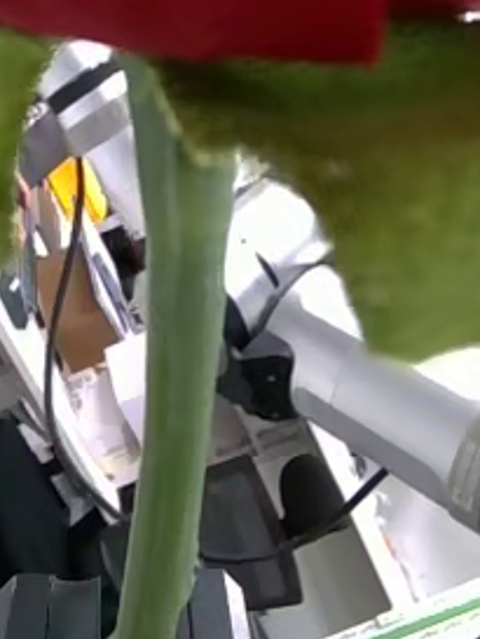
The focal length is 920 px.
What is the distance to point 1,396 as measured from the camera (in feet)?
5.58

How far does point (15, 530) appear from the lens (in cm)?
221.8

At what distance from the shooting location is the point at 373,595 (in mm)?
3152

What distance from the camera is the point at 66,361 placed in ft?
5.82

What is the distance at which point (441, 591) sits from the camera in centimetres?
325.6

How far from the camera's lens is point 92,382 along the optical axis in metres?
1.78

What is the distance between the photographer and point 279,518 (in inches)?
103.70

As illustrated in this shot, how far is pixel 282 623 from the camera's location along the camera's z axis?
3.26 m
